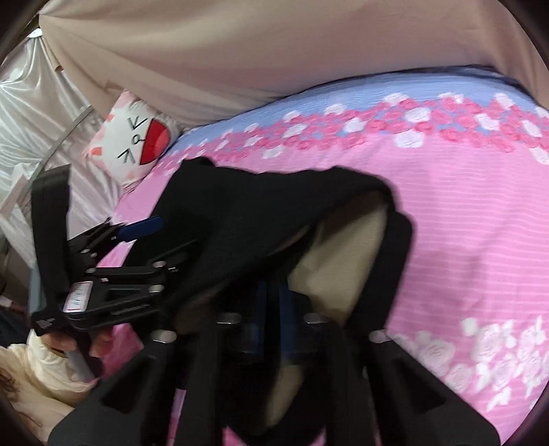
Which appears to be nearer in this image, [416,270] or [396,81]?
[416,270]

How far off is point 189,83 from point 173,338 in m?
0.549

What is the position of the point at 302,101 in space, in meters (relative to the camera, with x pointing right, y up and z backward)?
(0.056, 0.239, -0.360)

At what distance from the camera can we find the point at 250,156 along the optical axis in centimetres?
34.1

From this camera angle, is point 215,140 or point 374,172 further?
point 215,140

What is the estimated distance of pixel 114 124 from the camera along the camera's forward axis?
581 mm

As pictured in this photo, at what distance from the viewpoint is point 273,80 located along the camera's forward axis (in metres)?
0.351

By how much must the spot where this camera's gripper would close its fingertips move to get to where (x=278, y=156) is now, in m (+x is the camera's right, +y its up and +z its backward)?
(0.006, 0.136, -0.170)

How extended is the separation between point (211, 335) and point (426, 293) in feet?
0.403

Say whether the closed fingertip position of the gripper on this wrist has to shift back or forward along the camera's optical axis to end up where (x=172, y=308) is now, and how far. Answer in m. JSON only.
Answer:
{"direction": "back", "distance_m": 0.029}

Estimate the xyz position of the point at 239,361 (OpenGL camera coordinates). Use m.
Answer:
(-0.013, -0.052, -0.068)

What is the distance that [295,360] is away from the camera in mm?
68

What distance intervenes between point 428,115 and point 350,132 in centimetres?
10.9

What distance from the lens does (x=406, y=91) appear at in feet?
0.729

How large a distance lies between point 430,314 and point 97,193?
3.516 ft

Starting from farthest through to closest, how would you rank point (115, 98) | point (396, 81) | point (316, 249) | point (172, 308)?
point (115, 98)
point (396, 81)
point (316, 249)
point (172, 308)

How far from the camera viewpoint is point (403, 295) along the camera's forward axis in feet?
0.363

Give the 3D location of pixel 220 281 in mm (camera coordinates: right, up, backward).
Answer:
(-26, -28, -101)

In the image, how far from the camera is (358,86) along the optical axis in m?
0.288

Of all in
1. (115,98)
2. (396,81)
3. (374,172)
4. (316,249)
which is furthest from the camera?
(115,98)

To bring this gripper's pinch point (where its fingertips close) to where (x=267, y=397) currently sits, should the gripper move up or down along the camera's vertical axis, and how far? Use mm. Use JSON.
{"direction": "down", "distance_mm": 50}

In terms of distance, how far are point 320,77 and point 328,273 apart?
0.362m

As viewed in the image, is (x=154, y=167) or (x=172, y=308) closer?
(x=172, y=308)

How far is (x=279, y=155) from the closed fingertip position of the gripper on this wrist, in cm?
21.7

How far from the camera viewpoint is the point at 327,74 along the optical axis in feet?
0.992

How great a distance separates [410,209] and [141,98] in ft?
2.767

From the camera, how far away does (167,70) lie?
0.369 meters
